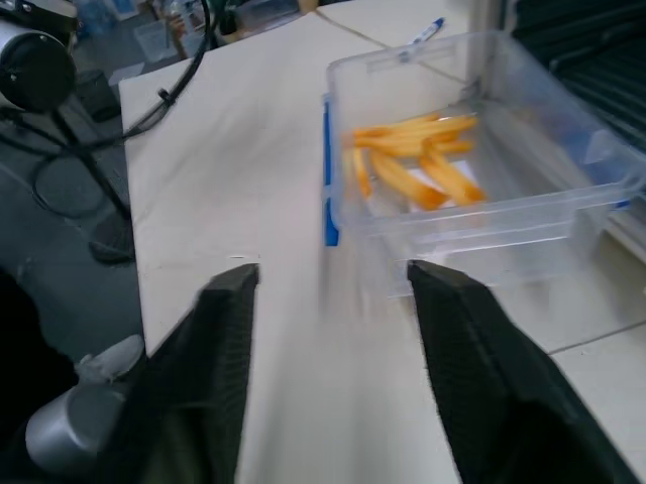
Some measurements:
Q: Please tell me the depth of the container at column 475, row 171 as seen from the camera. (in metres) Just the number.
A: 0.307
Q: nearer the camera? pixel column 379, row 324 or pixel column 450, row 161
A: pixel column 379, row 324
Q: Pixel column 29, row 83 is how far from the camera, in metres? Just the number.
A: 0.277
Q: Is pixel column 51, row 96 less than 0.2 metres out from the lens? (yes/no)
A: no
